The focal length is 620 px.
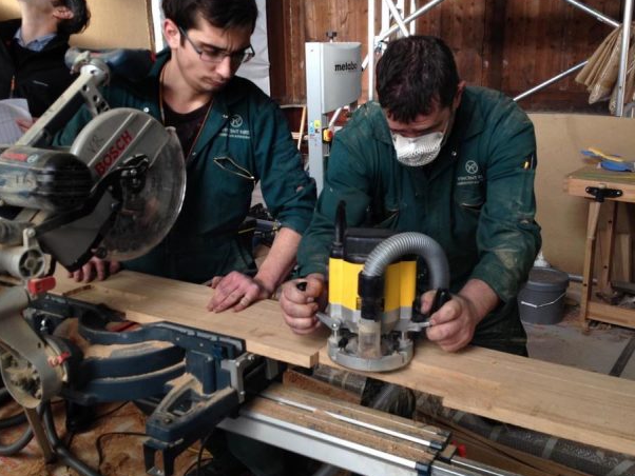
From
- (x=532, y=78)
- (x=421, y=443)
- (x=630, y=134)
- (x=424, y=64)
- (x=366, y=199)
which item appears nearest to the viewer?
(x=421, y=443)

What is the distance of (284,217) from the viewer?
184 cm

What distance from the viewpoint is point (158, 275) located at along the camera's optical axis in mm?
1898

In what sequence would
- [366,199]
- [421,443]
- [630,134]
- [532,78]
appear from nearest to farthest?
[421,443] < [366,199] < [630,134] < [532,78]

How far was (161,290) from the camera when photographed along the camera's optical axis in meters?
1.66

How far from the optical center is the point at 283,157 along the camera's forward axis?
1851 millimetres

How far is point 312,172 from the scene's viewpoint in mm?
4040

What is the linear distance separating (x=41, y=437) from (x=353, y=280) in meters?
1.41

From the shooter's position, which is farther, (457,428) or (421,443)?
(457,428)

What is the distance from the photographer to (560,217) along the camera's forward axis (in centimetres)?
414

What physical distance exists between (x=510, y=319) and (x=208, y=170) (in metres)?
1.05

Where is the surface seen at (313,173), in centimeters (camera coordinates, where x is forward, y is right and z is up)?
(406, -2, 43)

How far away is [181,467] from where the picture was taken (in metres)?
2.04

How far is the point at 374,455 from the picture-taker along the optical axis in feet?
3.56

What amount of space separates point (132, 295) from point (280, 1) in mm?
6598

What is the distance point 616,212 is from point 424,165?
2.56 metres

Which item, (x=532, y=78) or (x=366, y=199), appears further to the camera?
(x=532, y=78)

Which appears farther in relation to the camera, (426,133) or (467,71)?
(467,71)

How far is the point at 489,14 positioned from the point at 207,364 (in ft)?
18.9

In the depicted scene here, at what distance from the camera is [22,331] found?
1.19 meters

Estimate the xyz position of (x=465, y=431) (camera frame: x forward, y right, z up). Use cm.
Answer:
(183, 44, -57)

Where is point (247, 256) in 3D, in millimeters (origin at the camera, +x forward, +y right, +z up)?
(1964, -222, -58)

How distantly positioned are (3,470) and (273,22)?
6464 millimetres
